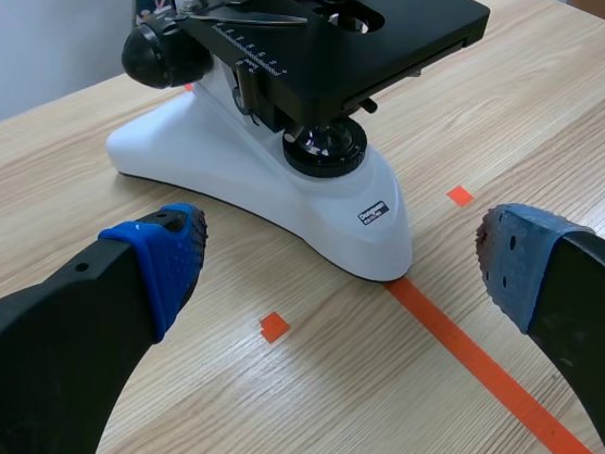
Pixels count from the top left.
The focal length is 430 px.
Operator: For this image, is the camera closer to the point at [96, 108] or not, when compared with the point at [224, 205]?
Options: Yes | No
Robot: No
Operator: How far from the camera would you say the point at [481, 76] is?
Options: 6.8 inches | 20.6 inches | 11.8 inches | 3.9 inches
Robot: 20.6 inches
Operator: Is the point at [113, 34] in excess of 30 inches from the lens?
Options: No | Yes
Robot: Yes
Operator: Please compare the point at [237, 188] and the point at [164, 316] and say which is nearer to the camera.
Options: the point at [237, 188] | the point at [164, 316]
Robot: the point at [164, 316]
Operator: distance from camera to the point at [286, 257]?
Options: 7.1 inches | 10.1 inches | 14.3 inches | 4.9 inches
Robot: 14.3 inches
